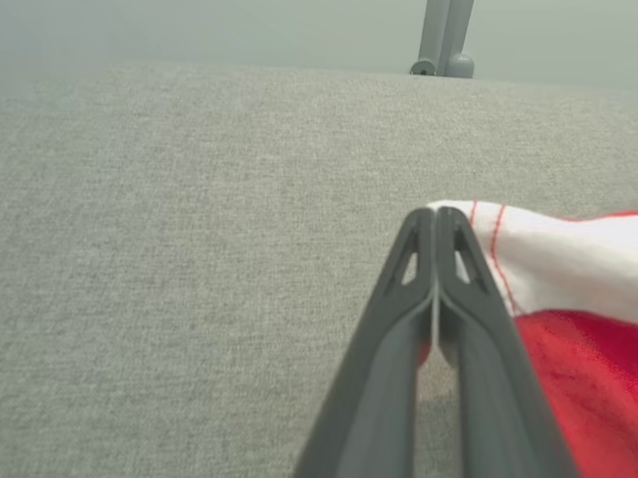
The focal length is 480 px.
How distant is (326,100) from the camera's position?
30.4cm

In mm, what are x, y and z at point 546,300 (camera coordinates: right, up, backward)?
(52, -15, -103)

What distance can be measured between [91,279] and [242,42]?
497mm

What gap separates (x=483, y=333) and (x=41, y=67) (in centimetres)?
34.0

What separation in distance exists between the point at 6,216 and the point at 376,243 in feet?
0.500

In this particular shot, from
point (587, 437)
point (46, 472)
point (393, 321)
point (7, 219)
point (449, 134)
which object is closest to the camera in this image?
point (393, 321)

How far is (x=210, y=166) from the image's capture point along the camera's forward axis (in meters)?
0.246

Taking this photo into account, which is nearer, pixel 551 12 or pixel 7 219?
pixel 7 219

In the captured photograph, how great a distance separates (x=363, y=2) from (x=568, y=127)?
1.246 ft

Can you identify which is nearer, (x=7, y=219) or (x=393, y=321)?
(x=393, y=321)

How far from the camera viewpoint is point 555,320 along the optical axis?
0.353 feet

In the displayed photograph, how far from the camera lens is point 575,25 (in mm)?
602

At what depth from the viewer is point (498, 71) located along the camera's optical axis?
0.657 meters

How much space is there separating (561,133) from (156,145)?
239 mm

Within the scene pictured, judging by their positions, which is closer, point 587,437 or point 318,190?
point 587,437

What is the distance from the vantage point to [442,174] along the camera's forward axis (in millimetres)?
245

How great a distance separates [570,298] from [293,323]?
10.6 centimetres

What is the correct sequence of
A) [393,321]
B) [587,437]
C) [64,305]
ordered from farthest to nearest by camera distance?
[64,305] > [587,437] > [393,321]

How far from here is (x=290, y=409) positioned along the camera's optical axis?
0.533 feet

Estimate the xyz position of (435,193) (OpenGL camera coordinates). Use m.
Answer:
(0.059, 0.023, -0.234)

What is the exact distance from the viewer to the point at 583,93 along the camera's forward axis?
1.145ft

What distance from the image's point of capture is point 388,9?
0.584 metres

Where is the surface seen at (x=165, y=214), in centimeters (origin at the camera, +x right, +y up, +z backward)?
(-6.4, 1.1, -22.2)
